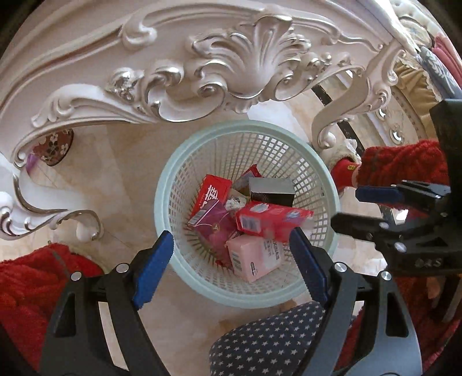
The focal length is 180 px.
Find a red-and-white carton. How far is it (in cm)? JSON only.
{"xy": [271, 220], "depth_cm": 22.9}
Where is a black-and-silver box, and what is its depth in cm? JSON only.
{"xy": [271, 188], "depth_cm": 28.9}
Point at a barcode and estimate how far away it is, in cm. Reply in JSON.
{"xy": [236, 261], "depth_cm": 24.4}
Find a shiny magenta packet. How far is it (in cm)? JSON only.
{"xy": [215, 223], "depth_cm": 25.9}
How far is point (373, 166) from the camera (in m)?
0.286
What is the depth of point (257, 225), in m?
0.244
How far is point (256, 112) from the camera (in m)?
0.546
